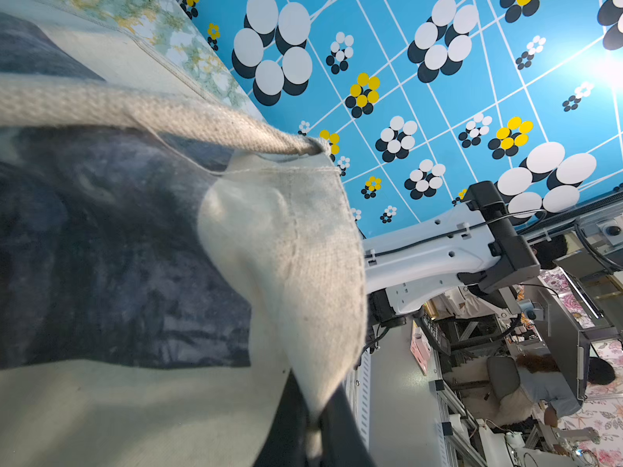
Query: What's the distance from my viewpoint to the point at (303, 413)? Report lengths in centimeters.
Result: It's roughly 6.9 centimetres from the lens.
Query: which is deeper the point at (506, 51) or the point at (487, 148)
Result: The farther one is the point at (487, 148).
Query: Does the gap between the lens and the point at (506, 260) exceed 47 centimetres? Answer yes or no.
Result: no
